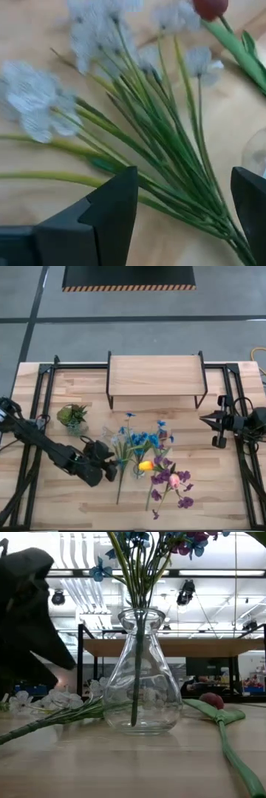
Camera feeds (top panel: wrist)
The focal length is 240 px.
Would the hand remain short of the loose white stem at column 146, row 140 following a 40 mm forward move along its axis?
A) Yes
B) No
Answer:
A
Does reaching the loose white stem at column 146, row 140 mean moving the hand left or right?
A) left
B) right
Answer:
A
